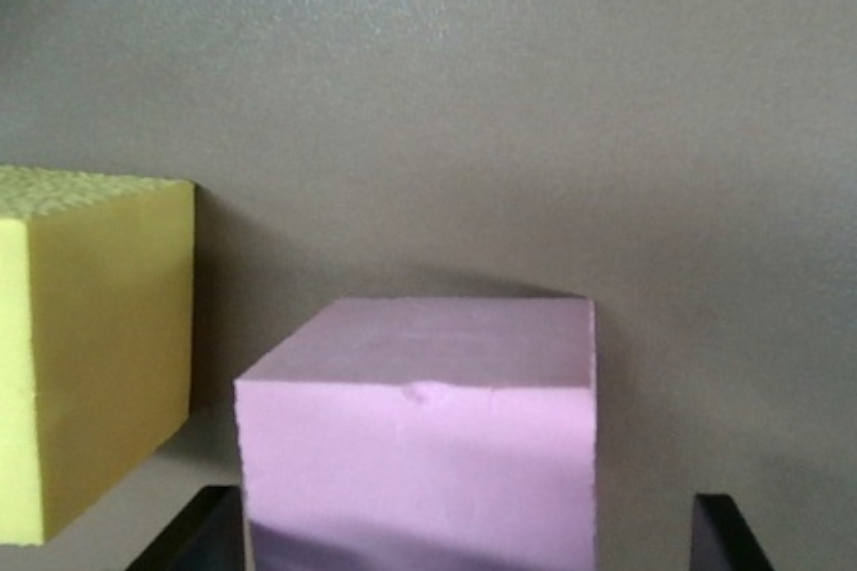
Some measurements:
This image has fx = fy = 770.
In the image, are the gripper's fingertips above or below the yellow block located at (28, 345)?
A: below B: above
A: below
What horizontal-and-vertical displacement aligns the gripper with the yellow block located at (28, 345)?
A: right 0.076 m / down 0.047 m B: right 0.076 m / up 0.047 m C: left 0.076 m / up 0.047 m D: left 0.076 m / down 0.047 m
C: left 0.076 m / up 0.047 m
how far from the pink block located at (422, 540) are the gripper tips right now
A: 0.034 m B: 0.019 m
A: 0.034 m
